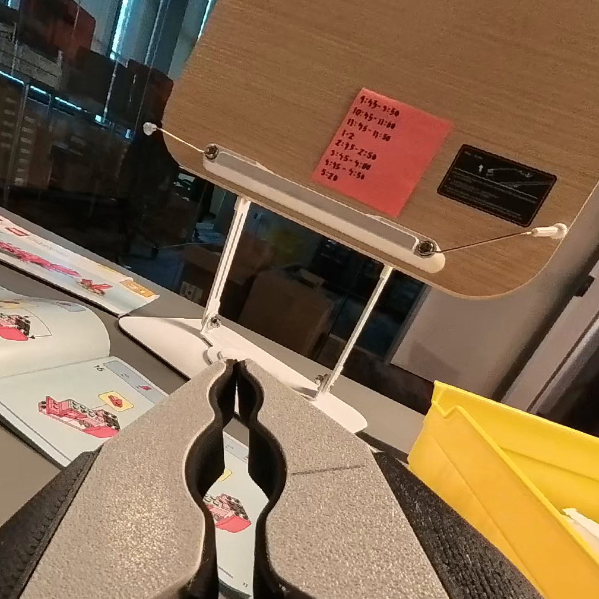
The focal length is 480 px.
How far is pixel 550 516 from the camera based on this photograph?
16.9cm

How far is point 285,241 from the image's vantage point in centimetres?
428.9

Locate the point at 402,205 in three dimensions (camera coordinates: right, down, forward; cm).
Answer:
(7.4, -6.3, 40.5)

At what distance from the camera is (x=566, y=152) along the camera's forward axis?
395 millimetres

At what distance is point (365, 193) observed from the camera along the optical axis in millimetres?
412

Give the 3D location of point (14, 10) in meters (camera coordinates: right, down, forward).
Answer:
(-1.994, -1.903, 3.572)

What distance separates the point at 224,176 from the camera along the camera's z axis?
421 mm

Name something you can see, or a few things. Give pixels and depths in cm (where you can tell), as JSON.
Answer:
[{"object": "yellow bin", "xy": [532, 484]}, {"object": "wooden book stand", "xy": [421, 83], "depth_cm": 42.6}]

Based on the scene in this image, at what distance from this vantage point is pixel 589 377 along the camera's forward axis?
2.622m

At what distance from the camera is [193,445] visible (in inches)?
3.60

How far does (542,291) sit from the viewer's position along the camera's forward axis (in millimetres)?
3998
